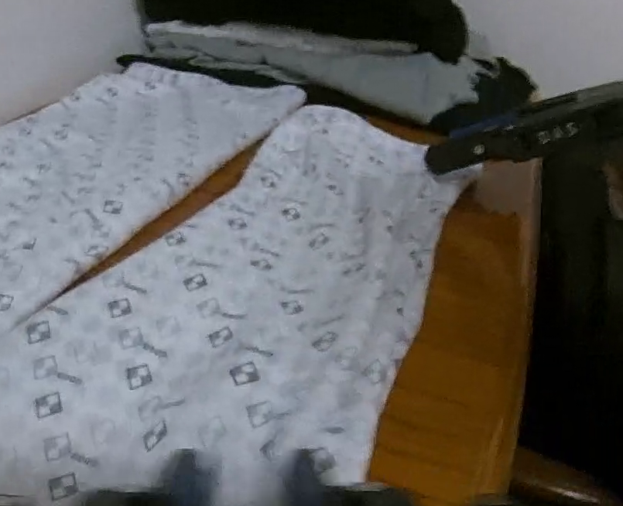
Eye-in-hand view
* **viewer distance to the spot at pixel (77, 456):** 6 in
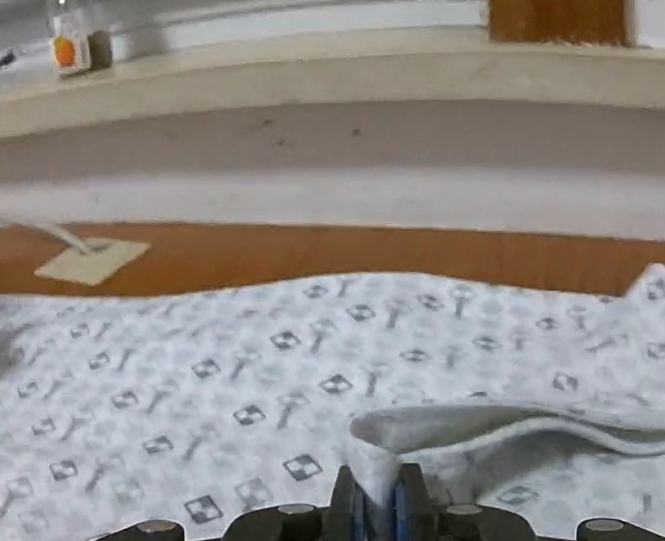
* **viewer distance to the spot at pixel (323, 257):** 14 in
